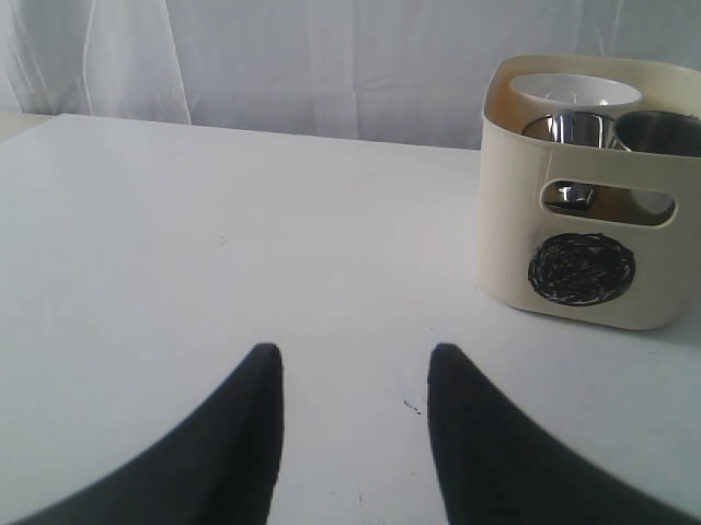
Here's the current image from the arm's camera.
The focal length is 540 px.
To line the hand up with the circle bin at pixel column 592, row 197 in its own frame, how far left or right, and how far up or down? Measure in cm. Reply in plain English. The alignment correction needed for the circle bin at pixel column 592, row 197 in the tool frame is 21.3 cm right and 6.2 cm down.
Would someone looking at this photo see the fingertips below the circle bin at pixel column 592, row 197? Yes.
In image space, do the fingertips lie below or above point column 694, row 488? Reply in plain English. In the frame, the fingertips are above point column 694, row 488.
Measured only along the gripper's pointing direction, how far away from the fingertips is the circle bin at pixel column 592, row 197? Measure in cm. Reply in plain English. The along-axis distance from the fingertips to the circle bin at pixel column 592, row 197 works out to 36.1 cm.
